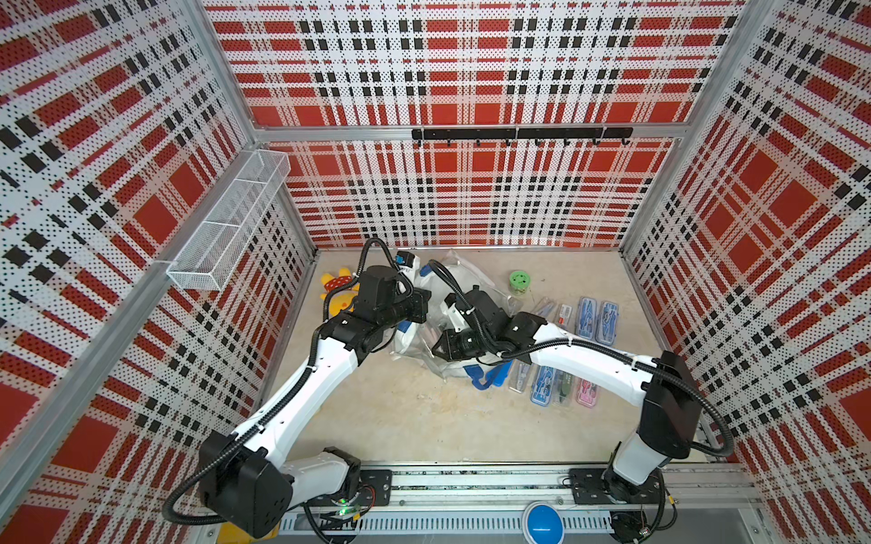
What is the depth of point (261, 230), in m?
0.973
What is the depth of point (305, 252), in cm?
123.6
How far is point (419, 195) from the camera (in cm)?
110.9
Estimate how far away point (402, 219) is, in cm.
119.1
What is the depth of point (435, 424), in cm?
84.6
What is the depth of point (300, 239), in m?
1.183
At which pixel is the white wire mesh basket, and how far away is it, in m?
(207, 260), 0.695 m
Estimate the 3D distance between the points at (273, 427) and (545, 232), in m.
1.069
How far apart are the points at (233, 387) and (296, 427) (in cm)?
54.4
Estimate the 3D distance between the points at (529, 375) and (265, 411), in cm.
66.3
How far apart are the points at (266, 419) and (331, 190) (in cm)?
82.5
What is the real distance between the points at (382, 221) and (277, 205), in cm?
33.6
